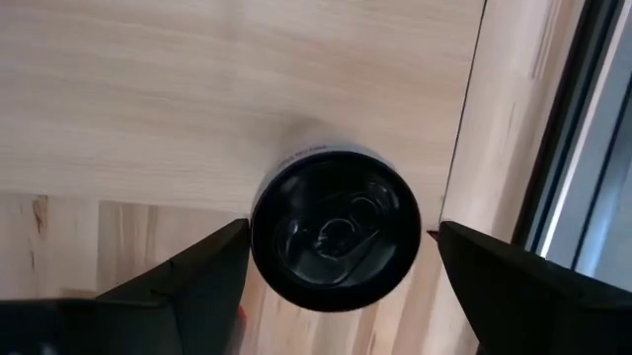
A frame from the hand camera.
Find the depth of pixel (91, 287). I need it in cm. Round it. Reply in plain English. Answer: Looking through the camera, pixel (91, 287) is about 31 centimetres away.
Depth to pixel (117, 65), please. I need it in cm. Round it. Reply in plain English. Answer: The image puts pixel (117, 65) at a depth of 23 centimetres.
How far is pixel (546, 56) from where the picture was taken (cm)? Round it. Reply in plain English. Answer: The distance between the lens and pixel (546, 56) is 30 centimetres.
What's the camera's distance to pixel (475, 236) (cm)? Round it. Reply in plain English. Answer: Looking through the camera, pixel (475, 236) is about 9 centimetres away.
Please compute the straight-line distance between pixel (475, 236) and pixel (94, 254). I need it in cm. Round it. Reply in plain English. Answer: Between pixel (475, 236) and pixel (94, 254), the distance is 34 centimetres.
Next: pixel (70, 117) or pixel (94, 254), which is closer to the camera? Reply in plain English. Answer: Comparing pixel (70, 117) with pixel (94, 254), the nearer to the camera is pixel (70, 117).
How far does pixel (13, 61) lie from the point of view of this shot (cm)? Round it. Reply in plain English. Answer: By my estimate, pixel (13, 61) is 23 centimetres from the camera.
